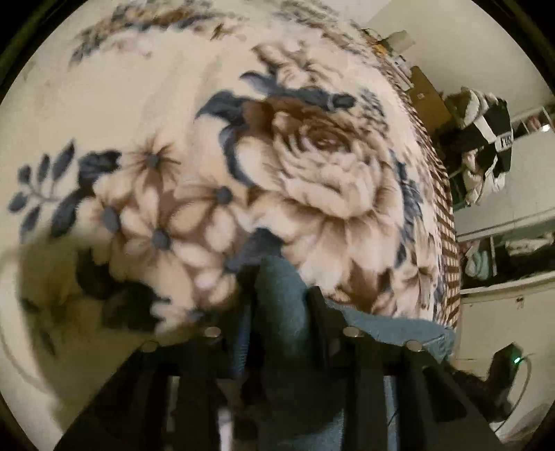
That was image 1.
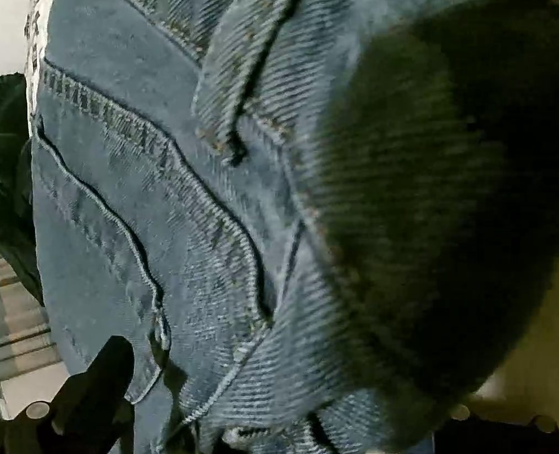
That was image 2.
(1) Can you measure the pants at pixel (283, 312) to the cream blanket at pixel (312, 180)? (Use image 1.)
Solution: about 12.4 centimetres
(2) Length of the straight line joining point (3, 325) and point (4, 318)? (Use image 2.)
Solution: about 7.0 centimetres
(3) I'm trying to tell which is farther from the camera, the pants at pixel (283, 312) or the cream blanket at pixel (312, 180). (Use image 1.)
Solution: the cream blanket
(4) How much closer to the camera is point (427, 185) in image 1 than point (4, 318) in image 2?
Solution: 163.8 centimetres
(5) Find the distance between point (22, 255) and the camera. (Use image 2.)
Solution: about 143.4 centimetres
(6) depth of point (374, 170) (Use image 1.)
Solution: about 23.3 centimetres
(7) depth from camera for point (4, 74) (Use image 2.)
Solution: about 157.8 centimetres
